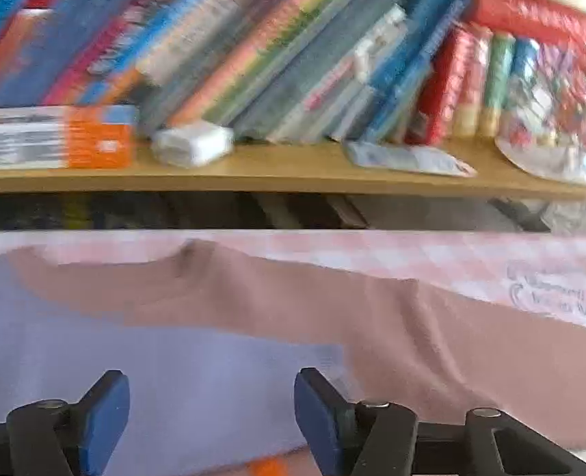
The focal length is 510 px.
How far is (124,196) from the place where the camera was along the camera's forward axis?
56.6cm

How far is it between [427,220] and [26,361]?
48.3cm

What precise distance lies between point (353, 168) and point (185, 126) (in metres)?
0.159

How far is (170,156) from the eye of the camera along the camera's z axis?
42.1 centimetres

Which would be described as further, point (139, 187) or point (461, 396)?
point (139, 187)

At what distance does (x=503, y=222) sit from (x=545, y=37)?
0.260m

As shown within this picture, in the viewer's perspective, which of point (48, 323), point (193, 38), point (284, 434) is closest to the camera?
point (284, 434)

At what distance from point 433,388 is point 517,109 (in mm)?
355

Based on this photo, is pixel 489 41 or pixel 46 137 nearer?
pixel 46 137

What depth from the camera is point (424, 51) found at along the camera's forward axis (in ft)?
1.580

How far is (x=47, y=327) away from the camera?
0.891 feet

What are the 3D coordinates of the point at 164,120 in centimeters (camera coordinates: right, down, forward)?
(-11.6, -10.9, 45.2)

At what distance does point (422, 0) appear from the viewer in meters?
0.472

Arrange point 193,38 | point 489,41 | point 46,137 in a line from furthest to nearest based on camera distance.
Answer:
1. point 489,41
2. point 193,38
3. point 46,137

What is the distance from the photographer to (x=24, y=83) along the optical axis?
396 mm

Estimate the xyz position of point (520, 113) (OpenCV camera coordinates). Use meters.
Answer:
(0.248, -0.134, 0.503)

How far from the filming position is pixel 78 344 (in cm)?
26.4

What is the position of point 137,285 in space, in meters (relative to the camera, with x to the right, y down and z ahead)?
(-0.103, 0.032, 0.328)

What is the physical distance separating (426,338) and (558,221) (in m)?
0.411

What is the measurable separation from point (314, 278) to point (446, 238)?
0.563 feet

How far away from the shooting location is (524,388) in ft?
0.990

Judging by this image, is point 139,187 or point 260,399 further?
point 139,187

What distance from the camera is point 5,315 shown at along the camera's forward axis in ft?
0.894
